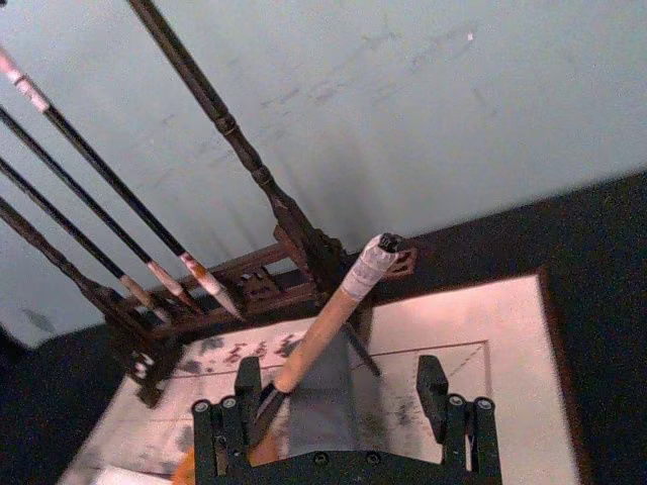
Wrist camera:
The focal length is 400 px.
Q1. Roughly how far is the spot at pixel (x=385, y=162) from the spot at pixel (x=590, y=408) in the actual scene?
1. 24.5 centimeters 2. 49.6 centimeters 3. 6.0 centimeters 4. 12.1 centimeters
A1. 1. 24.5 centimeters

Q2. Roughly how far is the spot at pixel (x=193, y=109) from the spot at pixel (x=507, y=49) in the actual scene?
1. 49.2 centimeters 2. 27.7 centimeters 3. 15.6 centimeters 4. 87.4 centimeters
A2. 2. 27.7 centimeters

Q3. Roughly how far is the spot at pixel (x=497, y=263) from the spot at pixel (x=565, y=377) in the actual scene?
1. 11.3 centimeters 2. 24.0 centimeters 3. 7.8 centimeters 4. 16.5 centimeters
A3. 1. 11.3 centimeters

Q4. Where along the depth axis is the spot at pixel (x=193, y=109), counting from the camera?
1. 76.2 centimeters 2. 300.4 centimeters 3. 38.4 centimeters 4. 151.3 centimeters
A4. 3. 38.4 centimeters

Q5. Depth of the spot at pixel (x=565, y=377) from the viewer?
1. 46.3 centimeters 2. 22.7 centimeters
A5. 2. 22.7 centimeters

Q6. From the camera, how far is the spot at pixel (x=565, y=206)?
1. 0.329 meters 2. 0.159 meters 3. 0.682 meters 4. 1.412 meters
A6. 1. 0.329 meters

